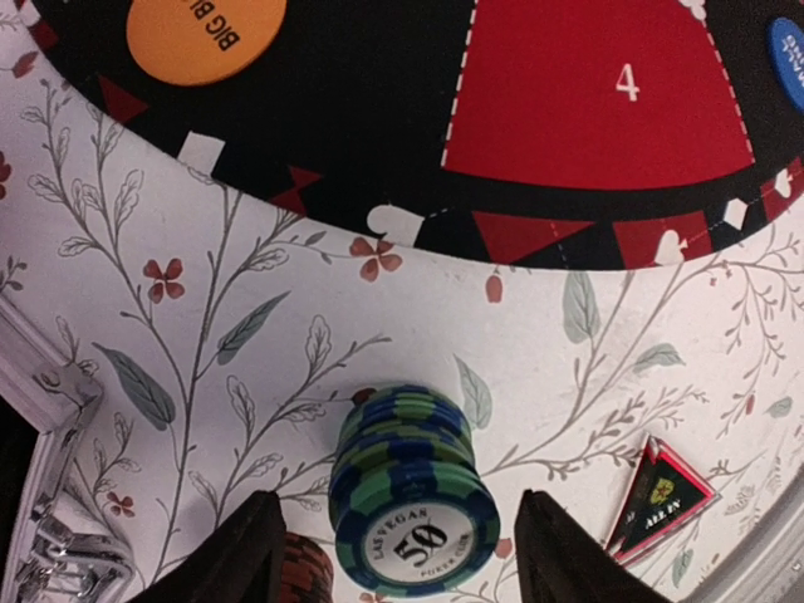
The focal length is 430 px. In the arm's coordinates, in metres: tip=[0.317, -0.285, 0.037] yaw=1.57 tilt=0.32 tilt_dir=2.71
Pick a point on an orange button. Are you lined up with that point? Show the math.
Orange button: pixel (185, 43)
Going straight down, the gripper lands at: (400, 512)
Error right in the picture ≈ -0.056 m
Error up in the picture ≈ 0.121 m
Picture right, in the arm's axes = (cos(yaw), sin(yaw)) = (cos(1.57), sin(1.57)) = (0.001, 1.000)
Picture up, in the arm's axes = (-sin(yaw), cos(yaw)) = (-1.000, 0.001)
Move = error right × picture right + error up × picture up = -0.056 × (0.001, 1.000) + 0.121 × (-1.000, 0.001) = (-0.121, -0.056) m
New position = tip + move = (0.317, -0.285) + (-0.121, -0.056) = (0.196, -0.341) m
Length of the move = √((-0.121)² + (-0.056)²) = 0.133 m
Lined up (within 0.02 m)? 0.133 ≥ 0.02, so no
